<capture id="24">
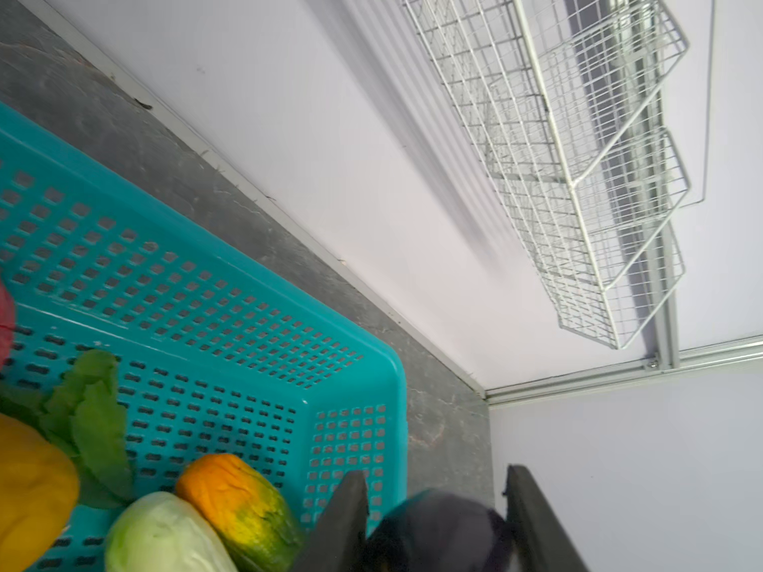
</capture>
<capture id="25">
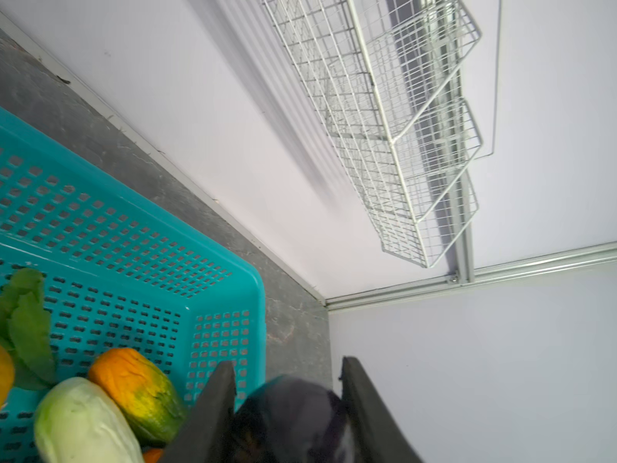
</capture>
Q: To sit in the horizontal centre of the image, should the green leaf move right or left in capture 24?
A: Right
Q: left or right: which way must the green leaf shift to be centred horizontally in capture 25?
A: Right
